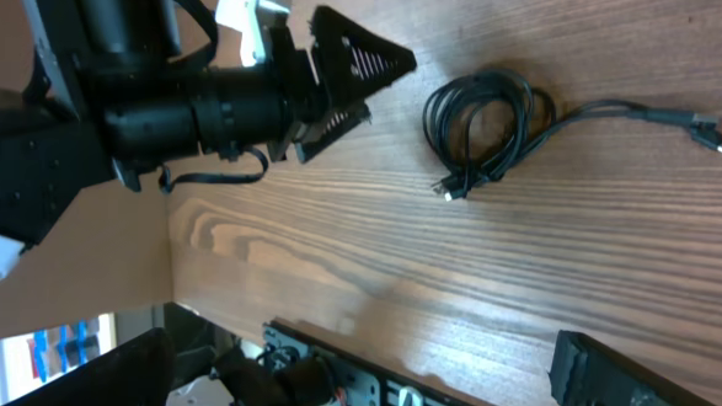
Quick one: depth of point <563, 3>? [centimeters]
30.2
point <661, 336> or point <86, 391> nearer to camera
point <86, 391>
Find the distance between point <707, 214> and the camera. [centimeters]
25.3
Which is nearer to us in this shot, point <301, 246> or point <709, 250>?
point <709, 250>
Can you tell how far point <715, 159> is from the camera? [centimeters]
24.9
